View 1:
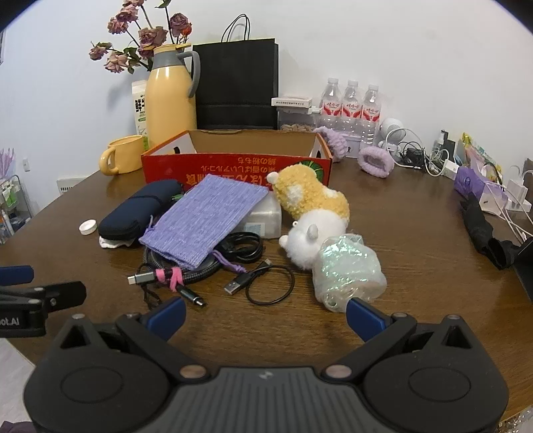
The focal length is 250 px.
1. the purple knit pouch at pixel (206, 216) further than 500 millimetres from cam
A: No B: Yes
A: No
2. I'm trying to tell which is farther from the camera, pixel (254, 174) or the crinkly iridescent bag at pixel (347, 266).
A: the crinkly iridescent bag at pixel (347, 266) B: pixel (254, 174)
B: pixel (254, 174)
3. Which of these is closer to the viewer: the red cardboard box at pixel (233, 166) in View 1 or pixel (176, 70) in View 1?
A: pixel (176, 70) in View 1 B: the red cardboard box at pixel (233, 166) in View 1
B: the red cardboard box at pixel (233, 166) in View 1
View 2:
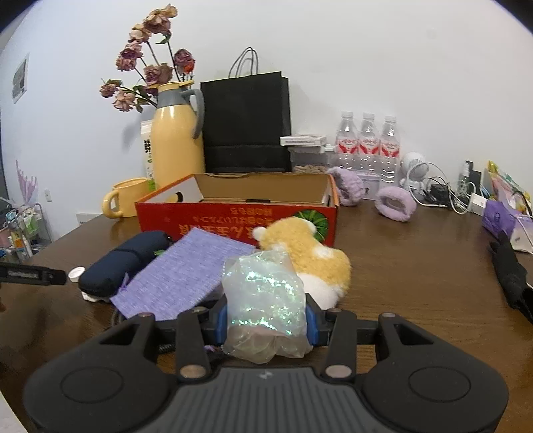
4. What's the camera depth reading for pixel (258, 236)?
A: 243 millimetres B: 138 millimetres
A: 243 millimetres
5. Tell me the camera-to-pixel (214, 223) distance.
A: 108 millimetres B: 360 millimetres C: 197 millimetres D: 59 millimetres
B: 360 millimetres
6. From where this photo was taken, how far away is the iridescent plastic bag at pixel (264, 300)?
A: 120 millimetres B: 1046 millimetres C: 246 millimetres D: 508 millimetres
A: 120 millimetres
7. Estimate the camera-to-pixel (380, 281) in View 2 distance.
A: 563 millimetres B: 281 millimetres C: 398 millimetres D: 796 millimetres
B: 281 millimetres
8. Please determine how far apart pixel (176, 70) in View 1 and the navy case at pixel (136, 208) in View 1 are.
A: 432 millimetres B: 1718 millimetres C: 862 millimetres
A: 432 millimetres
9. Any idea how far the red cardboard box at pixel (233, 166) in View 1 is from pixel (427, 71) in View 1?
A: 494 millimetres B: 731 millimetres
B: 731 millimetres
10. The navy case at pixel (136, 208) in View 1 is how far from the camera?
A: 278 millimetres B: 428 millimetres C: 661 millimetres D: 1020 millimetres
A: 278 millimetres
